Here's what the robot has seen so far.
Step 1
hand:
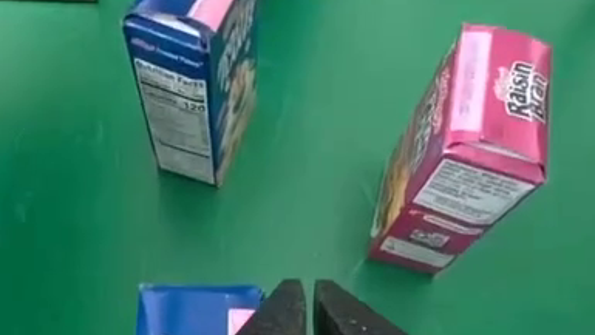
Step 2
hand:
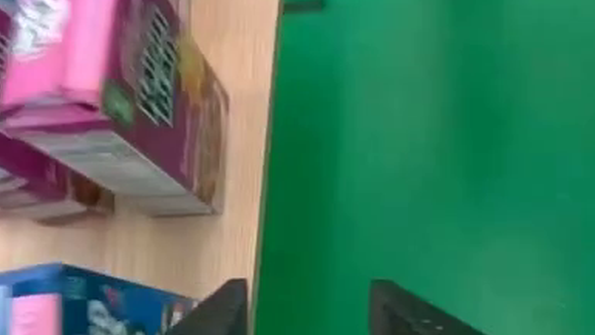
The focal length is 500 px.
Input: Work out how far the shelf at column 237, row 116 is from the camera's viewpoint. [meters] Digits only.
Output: 0.280
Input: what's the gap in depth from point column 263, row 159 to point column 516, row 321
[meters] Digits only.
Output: 0.079
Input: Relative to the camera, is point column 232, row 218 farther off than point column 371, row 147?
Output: No.
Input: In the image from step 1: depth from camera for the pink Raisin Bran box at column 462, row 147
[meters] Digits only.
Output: 0.194
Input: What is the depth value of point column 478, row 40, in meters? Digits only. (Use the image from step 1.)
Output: 0.221
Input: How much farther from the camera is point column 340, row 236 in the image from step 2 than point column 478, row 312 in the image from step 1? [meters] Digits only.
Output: 0.108
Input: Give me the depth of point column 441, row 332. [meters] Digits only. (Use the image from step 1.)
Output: 0.276
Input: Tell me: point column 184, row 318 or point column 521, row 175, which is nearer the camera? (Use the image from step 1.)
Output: point column 184, row 318
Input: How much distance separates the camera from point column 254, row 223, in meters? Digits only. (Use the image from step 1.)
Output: 0.297
